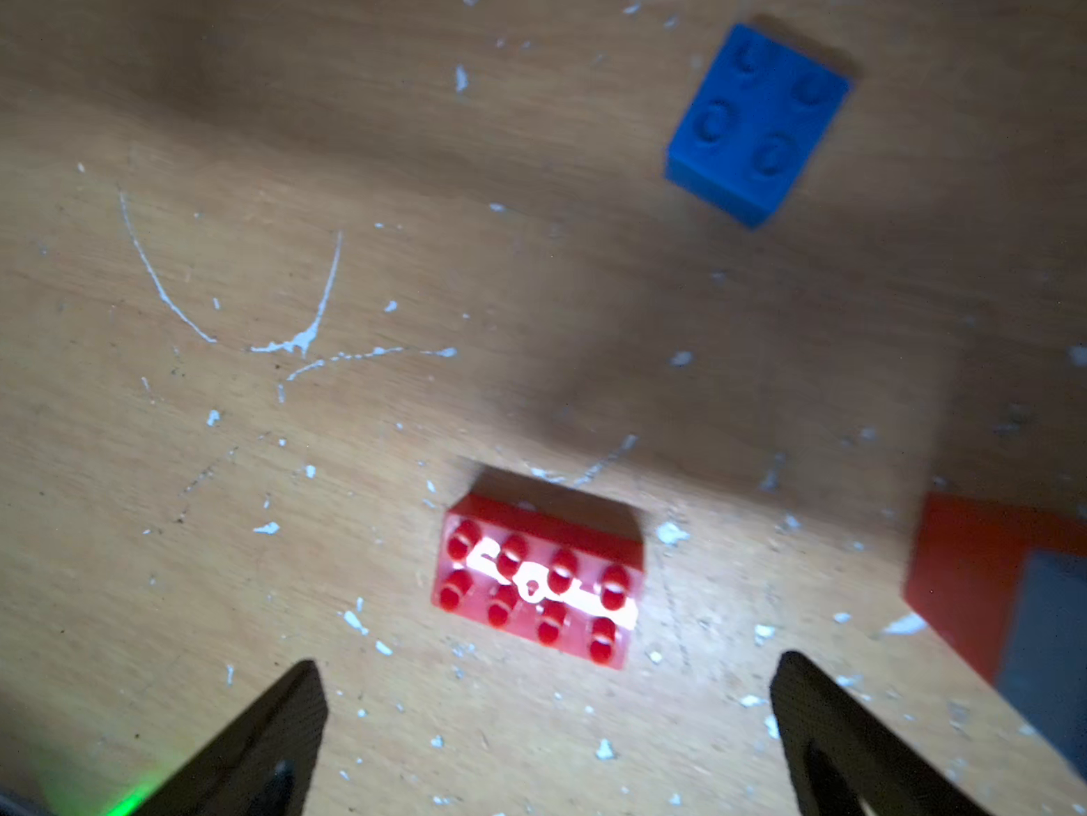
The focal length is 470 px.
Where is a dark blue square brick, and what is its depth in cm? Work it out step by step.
Position in the image: (768, 100)
Edge pixels: (697, 94), (807, 158)
Size in pixels = √((807 - 697)² + (158 - 94)²) = 127 px
Physical size ≈ 3.1 cm
Depth = focal length · physical size / size in pixels = 470 · 3.1 / 127 = 11.5 cm
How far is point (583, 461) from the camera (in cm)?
15.5
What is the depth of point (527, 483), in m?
0.16
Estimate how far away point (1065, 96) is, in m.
0.12
